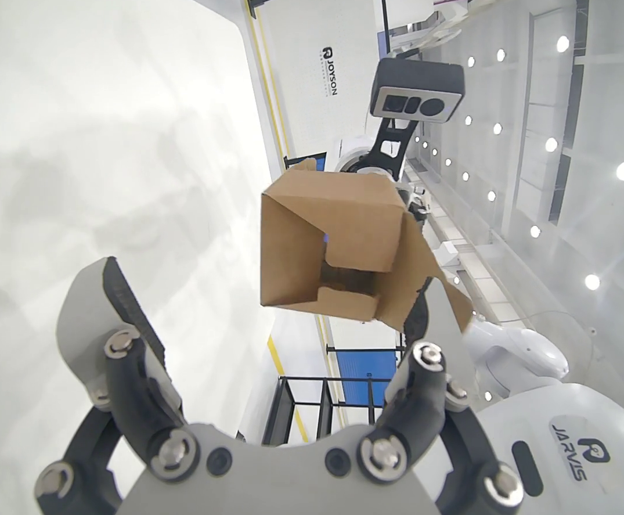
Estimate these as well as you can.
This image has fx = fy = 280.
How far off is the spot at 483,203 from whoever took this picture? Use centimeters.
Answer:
roughly 577.4 cm
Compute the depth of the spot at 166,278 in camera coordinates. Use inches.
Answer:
roughly 11.2 in
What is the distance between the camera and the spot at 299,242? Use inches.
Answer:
roughly 6.9 in
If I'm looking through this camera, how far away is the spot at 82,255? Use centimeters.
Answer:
roughly 18.8 cm
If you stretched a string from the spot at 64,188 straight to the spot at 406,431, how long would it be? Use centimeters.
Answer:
roughly 24.8 cm
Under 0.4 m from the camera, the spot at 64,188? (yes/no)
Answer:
yes
